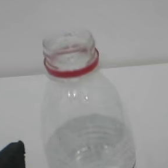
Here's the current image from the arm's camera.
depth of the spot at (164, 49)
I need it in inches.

20.5 inches.

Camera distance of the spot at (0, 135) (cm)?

42.4 centimeters.

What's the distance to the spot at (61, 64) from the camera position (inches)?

6.0 inches.

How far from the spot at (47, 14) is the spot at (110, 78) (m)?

0.154 meters.

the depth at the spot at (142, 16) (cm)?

48.5 centimeters.

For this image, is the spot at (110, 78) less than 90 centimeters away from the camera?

Yes.

